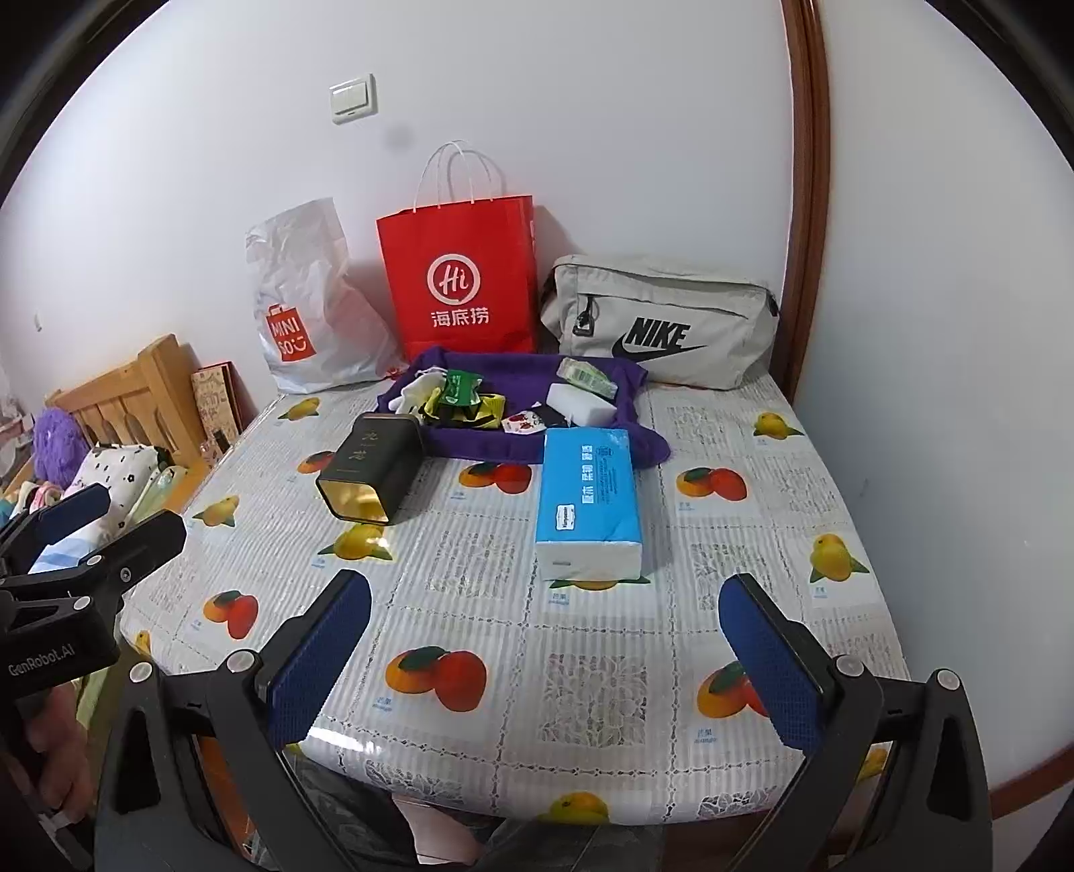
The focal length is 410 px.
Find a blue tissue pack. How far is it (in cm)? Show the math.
Position in the image: (587, 516)
Edges: (539, 504), (637, 504)
Size in pixels = 637 - 539 = 98 px
Physical size ≈ 8.4 cm
Distance from the camera = focal length * physical size / size in pixels = 410 * 8.4 / 98 = 35.1 cm
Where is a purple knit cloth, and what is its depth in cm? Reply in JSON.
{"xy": [520, 376], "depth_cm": 63.2}
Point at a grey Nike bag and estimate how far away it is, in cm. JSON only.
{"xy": [699, 328], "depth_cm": 55.9}
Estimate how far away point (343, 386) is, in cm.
66.5
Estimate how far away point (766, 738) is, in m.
0.224
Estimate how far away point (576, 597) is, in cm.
34.2
